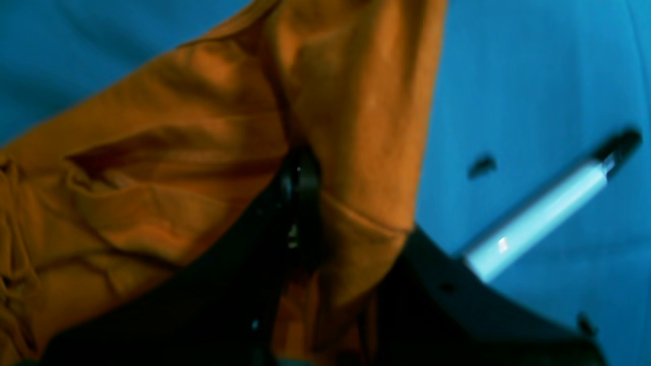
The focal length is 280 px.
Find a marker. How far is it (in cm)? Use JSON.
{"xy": [496, 250], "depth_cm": 16.9}
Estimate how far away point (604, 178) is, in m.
0.176
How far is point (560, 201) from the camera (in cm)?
17.3
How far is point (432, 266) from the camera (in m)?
0.065
